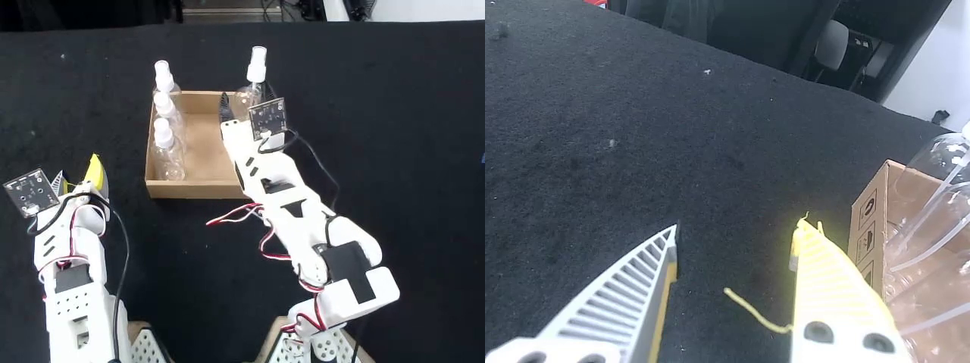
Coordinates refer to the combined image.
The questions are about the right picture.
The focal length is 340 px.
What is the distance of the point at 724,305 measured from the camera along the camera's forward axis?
0.25m

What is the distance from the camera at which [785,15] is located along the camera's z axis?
611 mm

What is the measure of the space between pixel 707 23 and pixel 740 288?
20.71 inches

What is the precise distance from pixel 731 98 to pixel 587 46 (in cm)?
20.4

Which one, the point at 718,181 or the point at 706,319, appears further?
the point at 718,181

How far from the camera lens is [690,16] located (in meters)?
0.63

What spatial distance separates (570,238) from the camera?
0.26 meters

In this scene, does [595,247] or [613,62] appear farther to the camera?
[613,62]

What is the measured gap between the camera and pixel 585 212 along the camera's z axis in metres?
0.28

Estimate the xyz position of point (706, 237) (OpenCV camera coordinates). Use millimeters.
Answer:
(-11, 50, 290)

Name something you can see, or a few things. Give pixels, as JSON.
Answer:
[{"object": "bottle", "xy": [939, 227]}]

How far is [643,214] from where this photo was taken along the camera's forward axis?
29.2 centimetres

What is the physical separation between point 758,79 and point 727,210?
25.2 centimetres

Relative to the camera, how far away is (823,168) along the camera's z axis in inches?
15.10

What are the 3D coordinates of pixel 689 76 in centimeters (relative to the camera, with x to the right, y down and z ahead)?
(-4.0, -13.7, 46.2)

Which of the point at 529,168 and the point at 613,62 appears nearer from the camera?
the point at 529,168

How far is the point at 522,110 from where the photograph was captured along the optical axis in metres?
0.35

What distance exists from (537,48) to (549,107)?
0.411ft
